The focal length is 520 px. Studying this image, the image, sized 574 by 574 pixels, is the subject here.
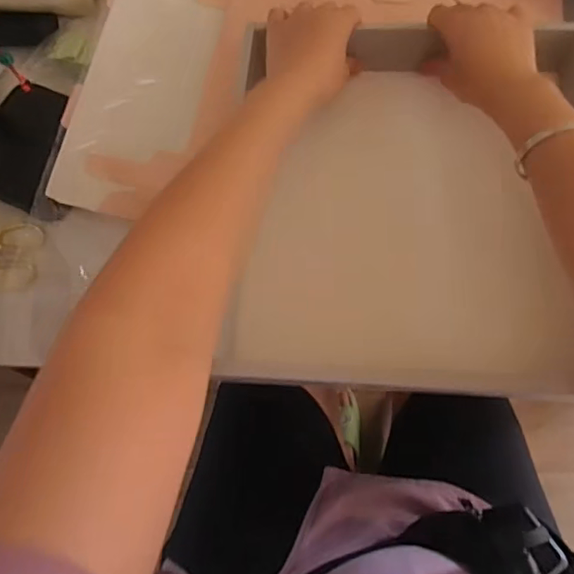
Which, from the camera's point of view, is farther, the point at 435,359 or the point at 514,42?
the point at 435,359

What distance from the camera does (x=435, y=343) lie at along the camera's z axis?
0.492 m

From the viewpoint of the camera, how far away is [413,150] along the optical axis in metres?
0.485

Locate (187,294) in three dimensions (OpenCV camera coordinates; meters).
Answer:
(-0.058, 0.001, 0.320)

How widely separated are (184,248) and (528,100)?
0.932ft

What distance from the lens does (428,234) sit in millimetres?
492

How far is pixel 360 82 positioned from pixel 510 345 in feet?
0.930

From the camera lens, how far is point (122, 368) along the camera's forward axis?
27.5 centimetres

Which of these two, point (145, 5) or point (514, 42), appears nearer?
point (514, 42)

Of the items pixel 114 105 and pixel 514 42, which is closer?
pixel 514 42

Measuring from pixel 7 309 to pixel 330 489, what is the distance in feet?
1.174

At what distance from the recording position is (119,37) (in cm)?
50.6

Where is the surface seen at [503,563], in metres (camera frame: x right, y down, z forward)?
(0.175, 0.213, 0.451)

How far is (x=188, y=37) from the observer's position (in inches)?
21.21

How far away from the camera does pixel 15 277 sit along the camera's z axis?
479 millimetres

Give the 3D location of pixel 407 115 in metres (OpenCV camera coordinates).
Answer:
(0.119, -0.171, 0.482)

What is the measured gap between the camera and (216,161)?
34.6cm

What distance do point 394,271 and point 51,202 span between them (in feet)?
1.059

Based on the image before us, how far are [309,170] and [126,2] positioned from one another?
10.42 inches

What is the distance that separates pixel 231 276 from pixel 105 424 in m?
0.143

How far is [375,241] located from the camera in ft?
1.660
